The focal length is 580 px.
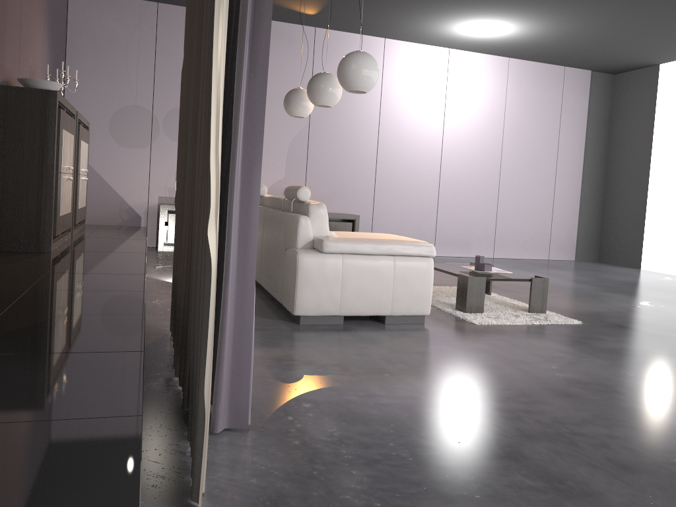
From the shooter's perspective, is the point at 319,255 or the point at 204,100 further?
the point at 319,255

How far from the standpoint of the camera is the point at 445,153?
8475 mm

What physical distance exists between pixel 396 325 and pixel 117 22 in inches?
213

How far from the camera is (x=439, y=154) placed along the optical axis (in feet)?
27.7

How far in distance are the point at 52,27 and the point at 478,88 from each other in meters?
5.62

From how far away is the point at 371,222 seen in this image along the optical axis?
820 cm

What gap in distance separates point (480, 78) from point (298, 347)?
658cm

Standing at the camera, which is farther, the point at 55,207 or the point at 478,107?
the point at 478,107

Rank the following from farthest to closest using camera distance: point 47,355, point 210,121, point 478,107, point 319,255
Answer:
point 478,107 → point 319,255 → point 47,355 → point 210,121

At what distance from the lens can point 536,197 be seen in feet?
29.6

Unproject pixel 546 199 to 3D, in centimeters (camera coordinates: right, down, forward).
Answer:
(324, -40, 907)

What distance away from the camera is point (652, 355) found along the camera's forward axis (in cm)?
341

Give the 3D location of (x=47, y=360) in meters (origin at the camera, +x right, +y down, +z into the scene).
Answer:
(-0.81, 0.38, 1.64)

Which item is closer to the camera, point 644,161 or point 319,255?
point 319,255

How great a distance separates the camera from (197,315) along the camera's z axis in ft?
5.58

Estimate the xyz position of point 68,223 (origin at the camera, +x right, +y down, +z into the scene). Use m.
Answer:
(-2.12, -0.01, 4.60)

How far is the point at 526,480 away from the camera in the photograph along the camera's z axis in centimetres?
175

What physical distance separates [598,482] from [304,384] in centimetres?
118

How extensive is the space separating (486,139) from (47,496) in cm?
834

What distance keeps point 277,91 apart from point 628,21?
4.26 m

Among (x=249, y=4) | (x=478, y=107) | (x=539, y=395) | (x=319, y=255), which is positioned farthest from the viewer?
(x=478, y=107)

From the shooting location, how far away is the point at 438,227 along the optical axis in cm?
852

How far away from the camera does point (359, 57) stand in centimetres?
409
